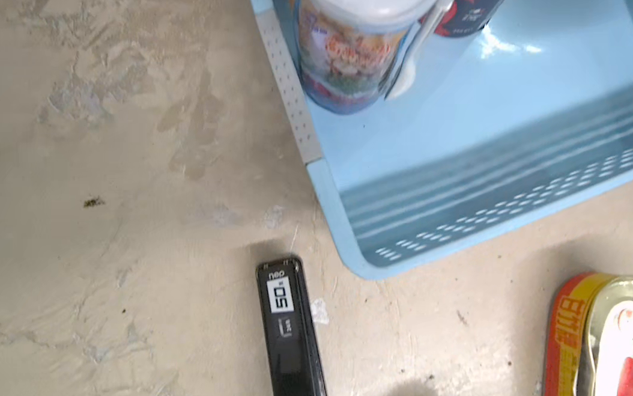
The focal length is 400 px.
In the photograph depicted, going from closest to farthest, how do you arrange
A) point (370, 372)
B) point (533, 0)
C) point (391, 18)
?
point (391, 18)
point (370, 372)
point (533, 0)

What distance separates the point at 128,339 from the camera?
28.1 centimetres

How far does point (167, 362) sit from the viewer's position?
27.9 centimetres

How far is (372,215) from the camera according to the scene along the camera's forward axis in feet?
0.934

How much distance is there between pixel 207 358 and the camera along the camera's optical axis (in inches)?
11.00

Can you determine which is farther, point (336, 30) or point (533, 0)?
point (533, 0)

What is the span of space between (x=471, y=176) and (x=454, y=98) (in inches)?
2.22

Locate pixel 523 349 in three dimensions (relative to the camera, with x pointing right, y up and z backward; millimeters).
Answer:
(151, -104, -277)

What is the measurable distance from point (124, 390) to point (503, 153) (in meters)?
0.304

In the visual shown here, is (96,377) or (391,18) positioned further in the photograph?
(96,377)

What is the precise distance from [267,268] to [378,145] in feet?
0.368

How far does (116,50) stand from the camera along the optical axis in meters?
0.302

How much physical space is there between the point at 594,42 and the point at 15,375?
0.467m

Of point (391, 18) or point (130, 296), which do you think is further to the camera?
point (130, 296)

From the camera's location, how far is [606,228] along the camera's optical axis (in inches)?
11.20

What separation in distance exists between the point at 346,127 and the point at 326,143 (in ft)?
0.061

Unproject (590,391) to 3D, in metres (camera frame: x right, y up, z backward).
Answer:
(0.174, -0.115, -0.236)

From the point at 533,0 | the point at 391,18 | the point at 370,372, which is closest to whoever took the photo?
the point at 391,18

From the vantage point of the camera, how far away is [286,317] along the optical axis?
0.244 meters

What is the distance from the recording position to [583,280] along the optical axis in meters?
0.263

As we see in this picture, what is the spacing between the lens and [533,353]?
27.8 centimetres

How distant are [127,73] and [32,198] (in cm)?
10.0

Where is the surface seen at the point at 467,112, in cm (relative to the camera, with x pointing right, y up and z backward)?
(11.4, 6.0, -29.2)
